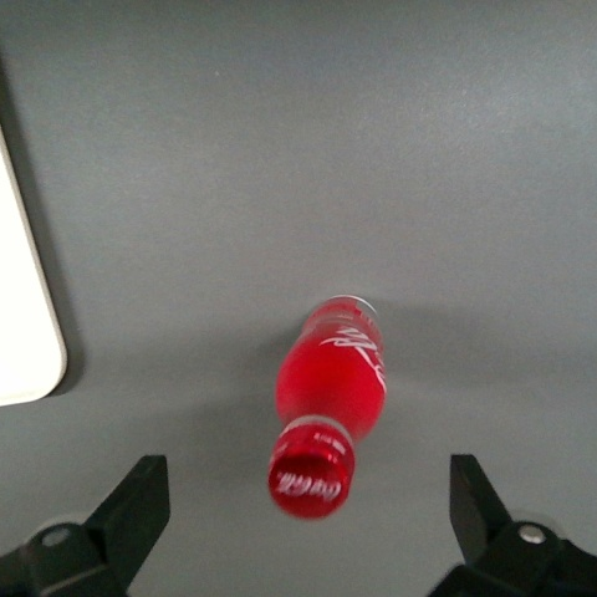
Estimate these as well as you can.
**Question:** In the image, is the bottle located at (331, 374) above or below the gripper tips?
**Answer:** Above.

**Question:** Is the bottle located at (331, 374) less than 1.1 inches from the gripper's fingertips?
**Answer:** No.

